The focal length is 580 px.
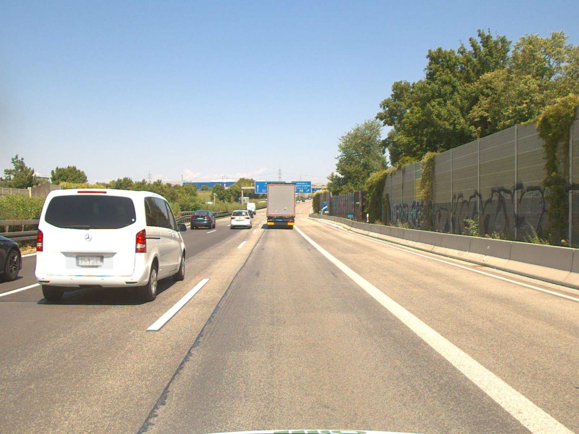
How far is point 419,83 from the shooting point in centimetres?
3890

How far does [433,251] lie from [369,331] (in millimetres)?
17168

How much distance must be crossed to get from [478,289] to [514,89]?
1783cm

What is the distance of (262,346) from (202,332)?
1086mm

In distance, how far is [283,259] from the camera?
18.8 metres

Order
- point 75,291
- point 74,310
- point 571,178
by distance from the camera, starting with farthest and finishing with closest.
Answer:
1. point 571,178
2. point 74,310
3. point 75,291

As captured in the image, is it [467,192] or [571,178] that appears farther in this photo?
[467,192]

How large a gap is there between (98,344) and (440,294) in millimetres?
6940

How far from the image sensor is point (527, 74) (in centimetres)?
2671

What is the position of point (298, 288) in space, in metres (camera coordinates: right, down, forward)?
(0.18, 1.39, 11.98)

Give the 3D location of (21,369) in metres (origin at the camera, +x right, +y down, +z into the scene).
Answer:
(-2.60, 1.41, 5.68)

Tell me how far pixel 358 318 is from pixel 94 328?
145 inches

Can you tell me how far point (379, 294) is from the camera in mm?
11102

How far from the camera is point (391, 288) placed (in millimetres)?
12161

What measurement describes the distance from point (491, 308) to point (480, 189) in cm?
1651

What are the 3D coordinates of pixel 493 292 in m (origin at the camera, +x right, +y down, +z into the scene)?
(4.08, 1.44, 11.71)

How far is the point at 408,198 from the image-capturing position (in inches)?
1558

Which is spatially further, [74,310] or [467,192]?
[467,192]

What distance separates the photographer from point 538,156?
19.5 m

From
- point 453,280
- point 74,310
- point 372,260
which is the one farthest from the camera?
point 372,260

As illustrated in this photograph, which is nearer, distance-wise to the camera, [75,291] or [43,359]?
[43,359]

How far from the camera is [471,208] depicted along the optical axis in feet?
86.5

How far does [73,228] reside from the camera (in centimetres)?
802
